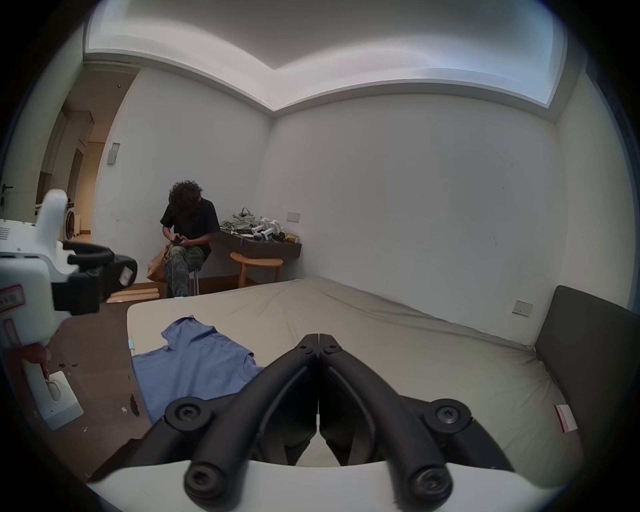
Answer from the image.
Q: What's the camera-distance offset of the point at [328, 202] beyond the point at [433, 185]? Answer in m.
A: Approx. 0.52 m
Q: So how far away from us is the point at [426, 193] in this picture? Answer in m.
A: Approx. 1.20 m
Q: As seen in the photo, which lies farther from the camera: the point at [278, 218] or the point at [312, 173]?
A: The point at [278, 218]
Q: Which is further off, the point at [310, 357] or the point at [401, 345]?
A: The point at [401, 345]
